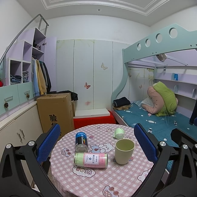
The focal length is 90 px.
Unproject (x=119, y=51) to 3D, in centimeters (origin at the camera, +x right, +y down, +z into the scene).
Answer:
(45.5, -100.5, 179.1)

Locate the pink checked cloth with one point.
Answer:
(97, 179)

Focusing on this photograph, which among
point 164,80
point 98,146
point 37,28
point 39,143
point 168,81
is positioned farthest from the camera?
point 164,80

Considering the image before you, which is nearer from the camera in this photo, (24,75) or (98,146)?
(98,146)

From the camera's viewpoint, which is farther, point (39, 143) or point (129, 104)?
point (129, 104)

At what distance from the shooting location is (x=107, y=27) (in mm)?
1634

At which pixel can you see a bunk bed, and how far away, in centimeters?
(165, 121), 115.6 centimeters

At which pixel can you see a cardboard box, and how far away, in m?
[55,112], 1.108 m

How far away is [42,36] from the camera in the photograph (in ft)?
4.13

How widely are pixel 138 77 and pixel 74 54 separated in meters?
1.50

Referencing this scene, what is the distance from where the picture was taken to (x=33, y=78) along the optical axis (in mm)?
1094

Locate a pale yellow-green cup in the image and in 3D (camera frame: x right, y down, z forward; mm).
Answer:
[124,151], at (95, 190, 287)

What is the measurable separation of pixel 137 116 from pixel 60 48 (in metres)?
1.94

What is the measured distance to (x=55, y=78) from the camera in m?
1.65

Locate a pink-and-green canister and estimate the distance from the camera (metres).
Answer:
[91,160], 0.299 metres

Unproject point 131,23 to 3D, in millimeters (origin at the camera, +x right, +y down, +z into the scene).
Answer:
(848, -1915, 1681)

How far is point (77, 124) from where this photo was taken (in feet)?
5.09

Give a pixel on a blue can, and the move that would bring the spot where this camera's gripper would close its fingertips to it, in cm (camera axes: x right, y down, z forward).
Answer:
(81, 141), offset (-7.8, 17.3, 27.5)

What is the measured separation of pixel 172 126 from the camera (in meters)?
0.98

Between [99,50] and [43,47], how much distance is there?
116.9 centimetres

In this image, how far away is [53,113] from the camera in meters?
1.11

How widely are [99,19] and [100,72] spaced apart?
1.31m

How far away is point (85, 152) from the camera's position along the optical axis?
395 mm
